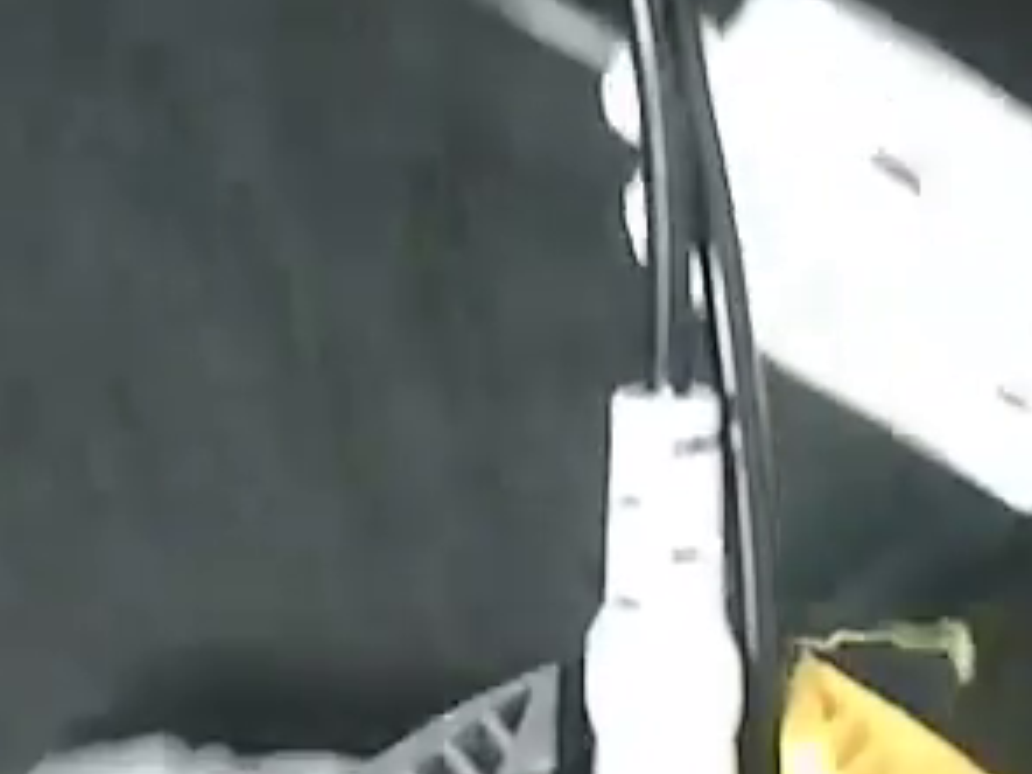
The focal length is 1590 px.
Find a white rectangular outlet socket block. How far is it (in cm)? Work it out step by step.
Position in the image: (953, 292)
Opposite edges: (821, 391), (1015, 100)
Size in pixels = √((1015 - 821)² + (391 - 100)²) = 350 px
Actual size ≈ 3.3 cm
Distance = focal length × actual size / size in pixels = 1590 × 3.3 / 350 = 15.0 cm
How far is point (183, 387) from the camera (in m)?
0.174
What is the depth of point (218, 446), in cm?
17.8
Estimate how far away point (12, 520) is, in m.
0.182
